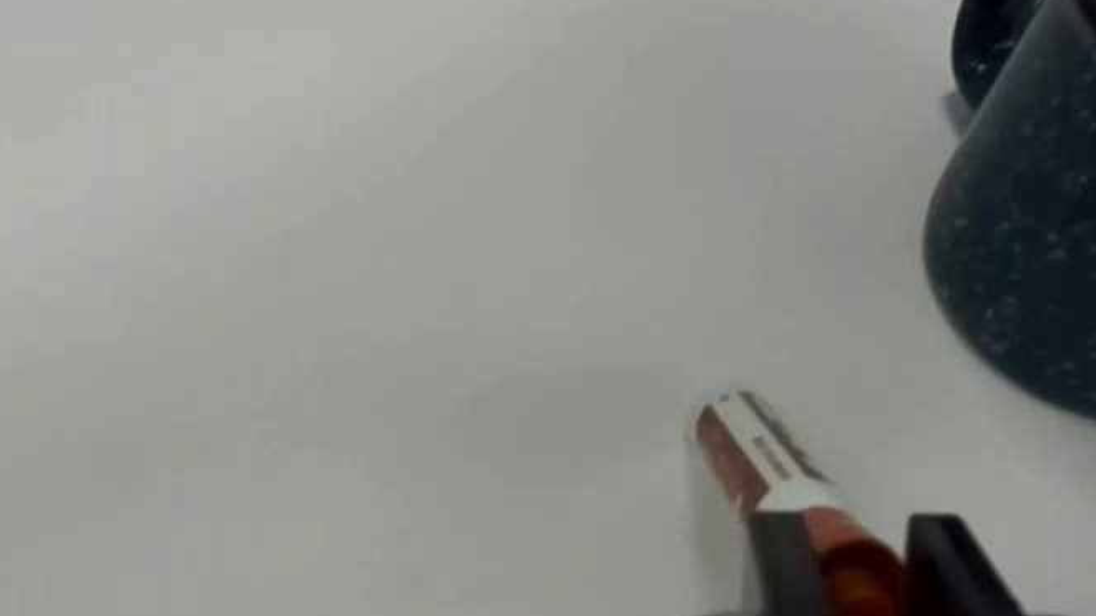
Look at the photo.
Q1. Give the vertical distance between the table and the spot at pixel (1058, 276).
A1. It's 0.038 meters up.

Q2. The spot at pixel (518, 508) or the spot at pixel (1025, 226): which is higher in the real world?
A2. It's the spot at pixel (1025, 226).

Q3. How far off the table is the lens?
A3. The camera is at 0.232 meters.

